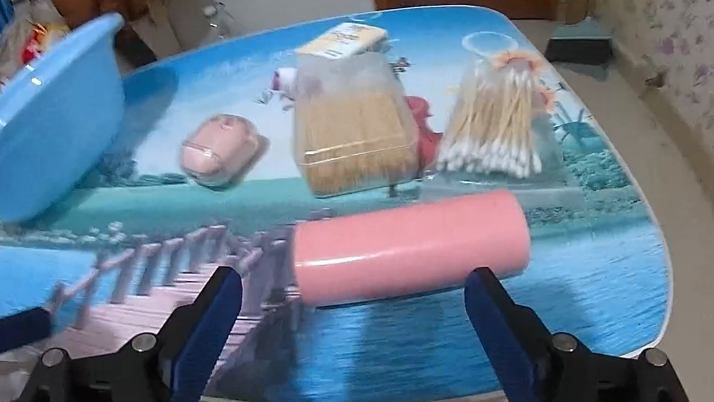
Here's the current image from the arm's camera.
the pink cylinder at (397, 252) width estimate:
3.3 cm
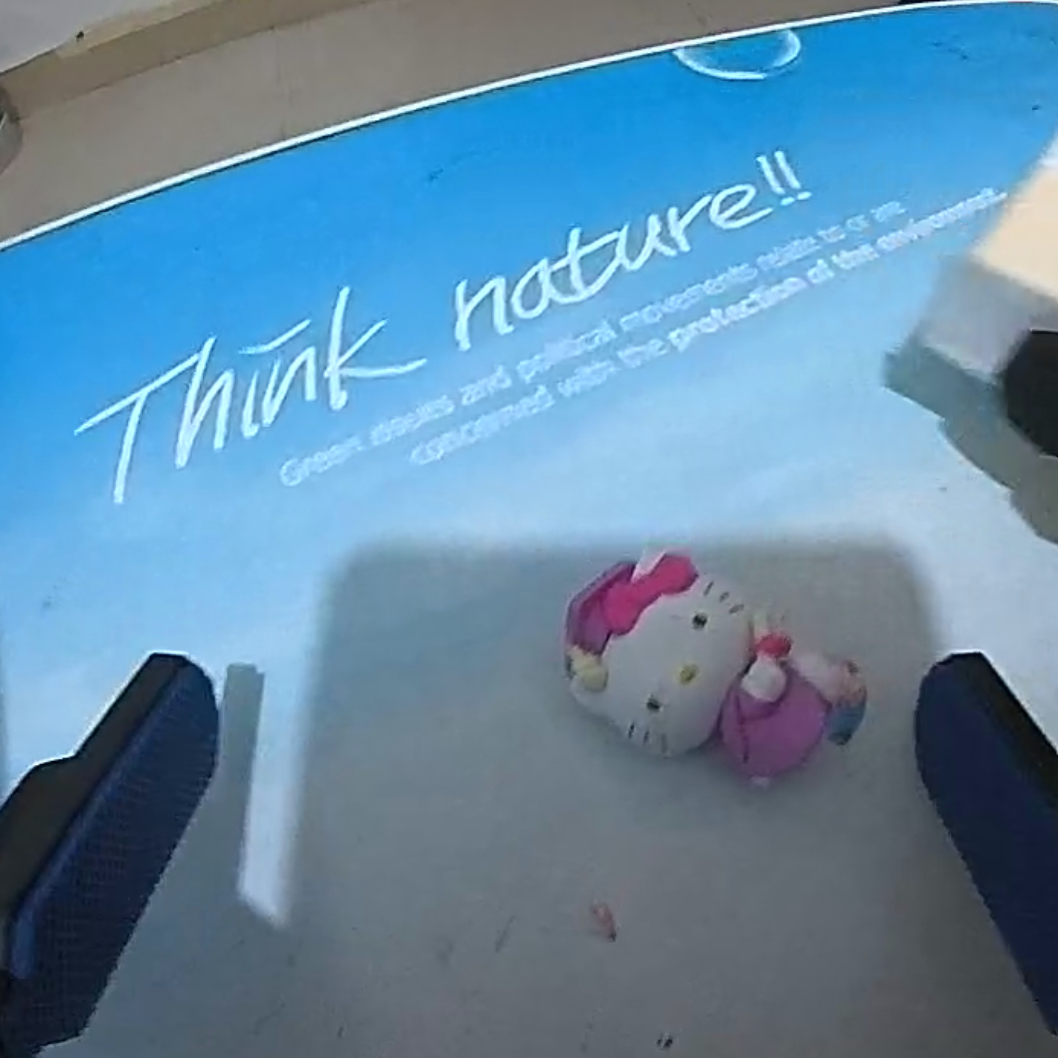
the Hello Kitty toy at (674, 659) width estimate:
2.2 cm
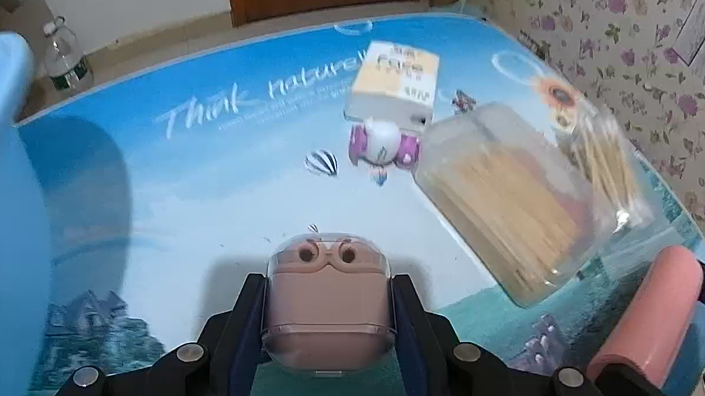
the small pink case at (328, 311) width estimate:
3.6 cm
